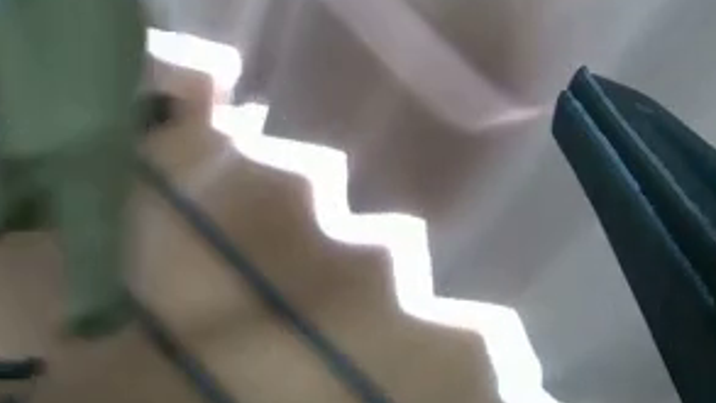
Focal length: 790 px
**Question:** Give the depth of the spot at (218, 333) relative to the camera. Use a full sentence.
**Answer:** The distance between the lens and the spot at (218, 333) is 100.0 cm.

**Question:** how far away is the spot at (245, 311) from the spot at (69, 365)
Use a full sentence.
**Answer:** Between the spot at (69, 365) and the spot at (245, 311), the distance is 22.9 cm.

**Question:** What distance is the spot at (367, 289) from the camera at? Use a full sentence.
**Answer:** Looking through the camera, the spot at (367, 289) is about 107.4 cm away.

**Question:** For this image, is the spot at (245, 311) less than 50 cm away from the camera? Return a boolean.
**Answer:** false

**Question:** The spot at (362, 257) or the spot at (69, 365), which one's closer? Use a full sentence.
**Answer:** Depth-wise, of the spot at (69, 365) and the spot at (362, 257), the nearer is the spot at (69, 365).

